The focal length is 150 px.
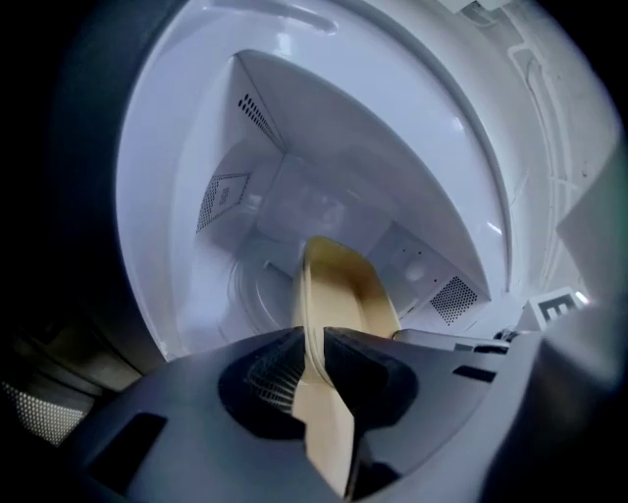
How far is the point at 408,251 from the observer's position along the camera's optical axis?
25.0cm

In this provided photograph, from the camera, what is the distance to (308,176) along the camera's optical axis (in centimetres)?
25.7

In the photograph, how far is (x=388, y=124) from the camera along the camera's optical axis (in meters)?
0.035

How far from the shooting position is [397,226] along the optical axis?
0.296 m

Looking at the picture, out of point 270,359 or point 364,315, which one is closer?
point 270,359

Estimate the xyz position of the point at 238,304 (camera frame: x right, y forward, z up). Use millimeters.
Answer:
(-81, 145, -56)

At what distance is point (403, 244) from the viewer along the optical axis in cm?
26.6

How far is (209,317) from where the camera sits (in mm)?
112

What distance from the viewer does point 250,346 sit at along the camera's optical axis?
0.069m

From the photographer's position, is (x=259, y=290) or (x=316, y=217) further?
(x=316, y=217)

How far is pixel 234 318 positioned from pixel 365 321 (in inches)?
5.65

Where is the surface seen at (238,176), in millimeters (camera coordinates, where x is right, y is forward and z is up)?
(-88, 151, 89)

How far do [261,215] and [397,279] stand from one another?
28.9 cm

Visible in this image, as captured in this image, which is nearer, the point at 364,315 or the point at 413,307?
the point at 364,315

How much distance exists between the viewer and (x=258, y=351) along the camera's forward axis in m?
0.064

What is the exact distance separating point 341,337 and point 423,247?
231 millimetres

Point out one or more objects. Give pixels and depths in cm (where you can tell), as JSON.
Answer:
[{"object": "glass turntable", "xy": [250, 290]}, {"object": "container", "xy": [345, 286], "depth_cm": 19.0}]

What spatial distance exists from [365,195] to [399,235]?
0.111 m
